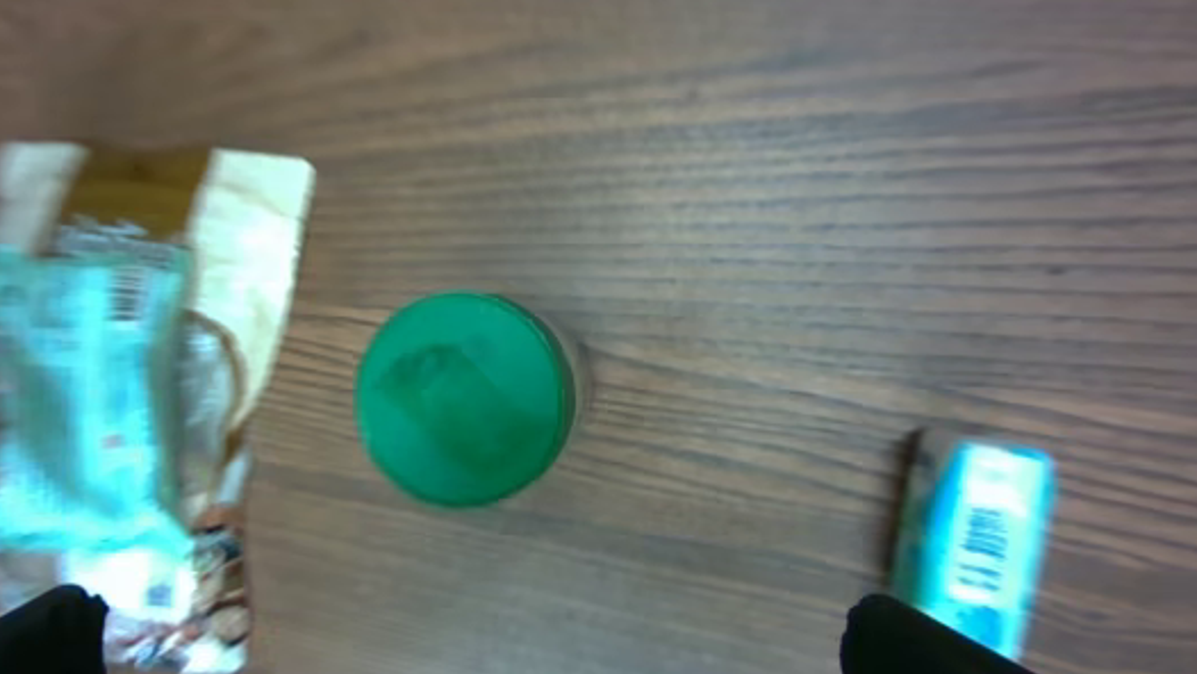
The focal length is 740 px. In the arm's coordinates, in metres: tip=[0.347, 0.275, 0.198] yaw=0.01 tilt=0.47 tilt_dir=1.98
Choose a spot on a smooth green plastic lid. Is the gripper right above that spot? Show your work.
Smooth green plastic lid: pixel (465, 376)
Where the gripper would land: (592, 448)
Error right in the picture ≈ -0.033 m
Error up in the picture ≈ 0.029 m
Picture right, in the arm's axes = (cos(yaw), sin(yaw)) = (cos(0.01), sin(0.01)) = (1.000, 0.010)
Picture up, in the arm's axes = (-sin(yaw), cos(yaw)) = (-0.010, 1.000)
Move = error right · picture right + error up · picture up = -0.033 · (1.000, 0.010) + 0.029 · (-0.010, 1.000) = (-0.033, 0.029) m
New position = tip + move = (0.347, 0.275) + (-0.033, 0.029) = (0.314, 0.304) m
Length of the move = √((-0.033)² + 0.029²) = 0.044 m
Lined up (within 0.02 m)? 0.044 ≥ 0.02, so no
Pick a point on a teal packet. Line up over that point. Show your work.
Teal packet: pixel (981, 479)
Where the gripper would land: (592, 448)
Error right in the picture ≈ 0.119 m
Error up in the picture ≈ 0.000 m
Picture right, in the arm's axes = (cos(yaw), sin(yaw)) = (cos(0.01), sin(0.01)) = (1.000, 0.010)
Picture up, in the arm's axes = (-sin(yaw), cos(yaw)) = (-0.010, 1.000)
Move = error right · picture right + error up · picture up = 0.119 · (1.000, 0.010) + 0.000 · (-0.010, 1.000) = (0.119, 0.001) m
New position = tip + move = (0.347, 0.275) + (0.119, 0.001) = (0.466, 0.276) m
Length of the move = √(0.119² + 0.001²) = 0.119 m
Lined up before the move (within 0.02 m)? 0.119 ≥ 0.02, so no
